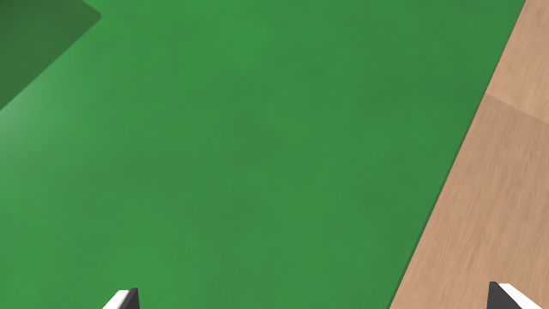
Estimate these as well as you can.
(1) Across and up/down, how far is the spot at pixel (371, 149) from where the TCP is pointing? Measure in m.
Solution: right: 0.050, up: 0.009
(2) Distance from the end of the fingers to the spot at pixel (170, 35), please. Measure in m.
Solution: 0.227
(3) Calculate the tool-frame translation, excluding approach, that aligns the gripper with the spot at pixel (364, 64). Measure in m.
Solution: right: 0.053, up: 0.058
(4) Given the gripper's current pointing direction, how far ahead of the fingertips is the spot at pixel (371, 149)? Measure in m.
Solution: 0.150
(5) how far forward along the gripper's axis is the spot at pixel (364, 64) relative to the finger tips
Measure in m.
Solution: 0.196
